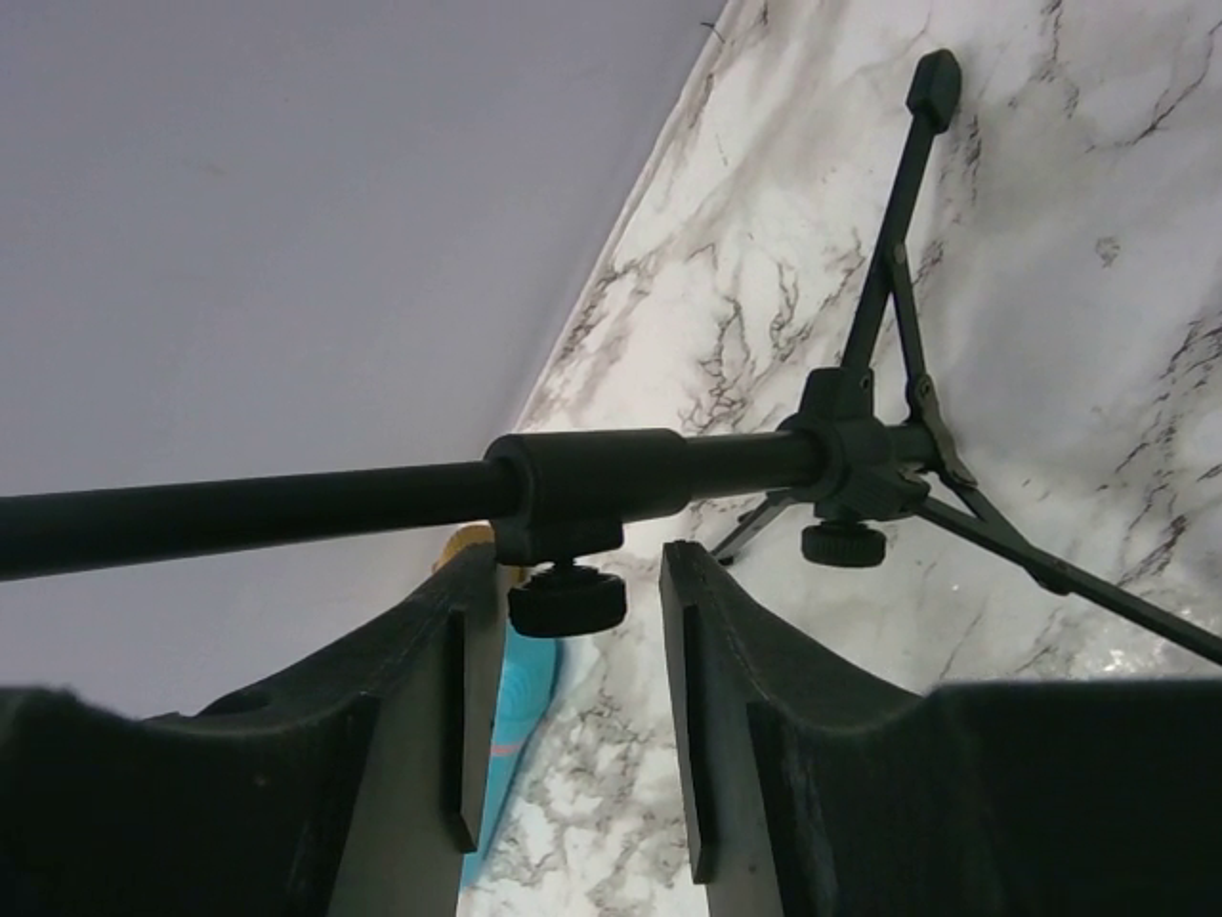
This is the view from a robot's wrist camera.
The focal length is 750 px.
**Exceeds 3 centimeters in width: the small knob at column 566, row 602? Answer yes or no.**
No.

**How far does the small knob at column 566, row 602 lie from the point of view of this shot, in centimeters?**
Roughly 13.3 centimeters from the viewpoint.

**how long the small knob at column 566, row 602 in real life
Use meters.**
Looks like 0.021 meters.

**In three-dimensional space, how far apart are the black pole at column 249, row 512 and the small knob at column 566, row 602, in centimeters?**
About 5.4 centimeters, straight-line.

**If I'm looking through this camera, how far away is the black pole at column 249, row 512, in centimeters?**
Around 10.4 centimeters.

